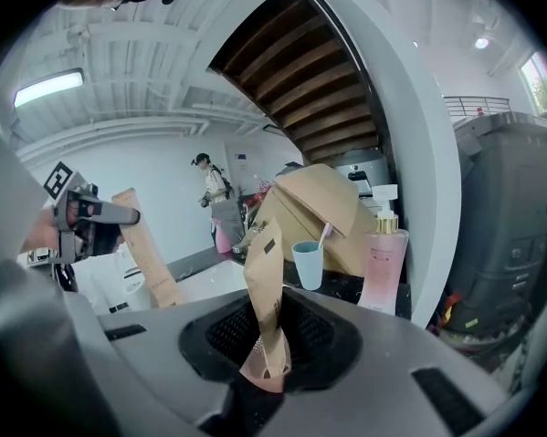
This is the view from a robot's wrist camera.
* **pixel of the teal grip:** Can't see any teal grip.
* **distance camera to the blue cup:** 0.3 meters.
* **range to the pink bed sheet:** No pink bed sheet in view.
